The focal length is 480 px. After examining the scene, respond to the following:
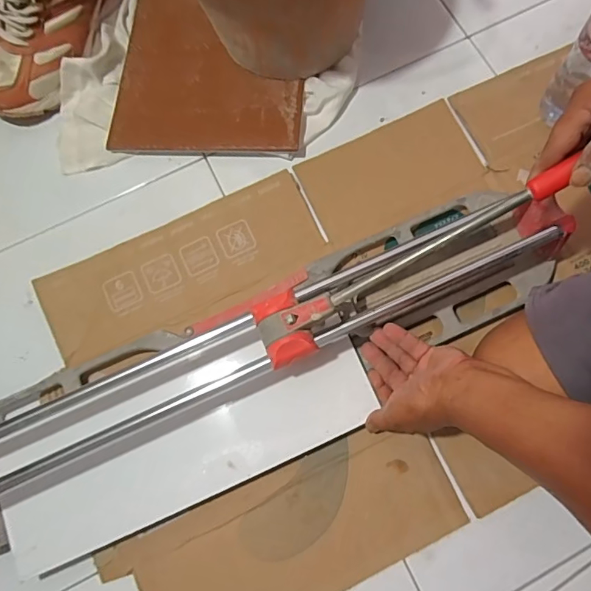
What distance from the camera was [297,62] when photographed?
605 mm

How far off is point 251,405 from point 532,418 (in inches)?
11.19

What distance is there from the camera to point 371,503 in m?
0.503

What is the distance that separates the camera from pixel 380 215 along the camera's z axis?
59.8cm

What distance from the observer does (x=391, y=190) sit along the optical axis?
0.603 metres

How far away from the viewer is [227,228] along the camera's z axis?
1.988ft

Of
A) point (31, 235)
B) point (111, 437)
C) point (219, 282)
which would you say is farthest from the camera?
point (31, 235)

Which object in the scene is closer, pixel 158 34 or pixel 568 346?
pixel 568 346

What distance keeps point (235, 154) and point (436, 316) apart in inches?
13.31

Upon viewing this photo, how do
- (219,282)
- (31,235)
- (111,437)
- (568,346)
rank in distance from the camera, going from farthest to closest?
(31,235), (219,282), (111,437), (568,346)

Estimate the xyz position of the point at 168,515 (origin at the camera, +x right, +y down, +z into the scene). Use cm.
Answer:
(-13.0, 22.9, 51.5)

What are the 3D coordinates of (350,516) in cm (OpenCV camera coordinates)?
(6.0, 23.3, 50.3)

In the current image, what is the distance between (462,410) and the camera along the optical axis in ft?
1.265

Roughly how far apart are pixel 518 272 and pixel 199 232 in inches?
15.31

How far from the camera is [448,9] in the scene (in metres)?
0.679

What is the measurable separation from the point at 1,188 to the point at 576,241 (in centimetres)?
74.2

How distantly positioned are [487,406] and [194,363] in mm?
318

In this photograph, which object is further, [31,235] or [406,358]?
[31,235]

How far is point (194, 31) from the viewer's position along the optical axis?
0.681 m

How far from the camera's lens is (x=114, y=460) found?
0.526 metres

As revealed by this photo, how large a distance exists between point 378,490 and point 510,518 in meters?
0.138

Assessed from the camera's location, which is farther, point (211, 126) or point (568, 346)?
point (211, 126)

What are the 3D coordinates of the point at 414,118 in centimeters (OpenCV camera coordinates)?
(16.0, -23.6, 62.2)
